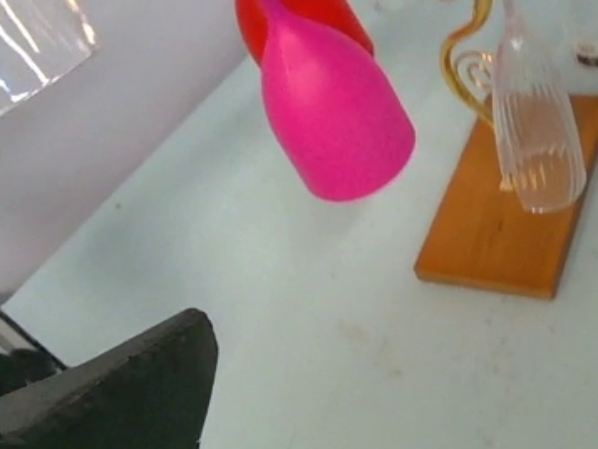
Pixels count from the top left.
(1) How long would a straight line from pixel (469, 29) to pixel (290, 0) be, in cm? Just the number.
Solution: 12.3
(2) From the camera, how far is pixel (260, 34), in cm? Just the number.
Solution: 48.9
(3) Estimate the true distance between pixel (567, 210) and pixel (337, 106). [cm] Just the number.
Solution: 25.1
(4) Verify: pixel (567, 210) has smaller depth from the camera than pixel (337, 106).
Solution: No.
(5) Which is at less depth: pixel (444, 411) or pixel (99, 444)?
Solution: pixel (99, 444)
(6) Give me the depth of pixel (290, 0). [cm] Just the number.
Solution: 48.0
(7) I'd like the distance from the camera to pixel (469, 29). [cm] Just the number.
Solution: 49.0
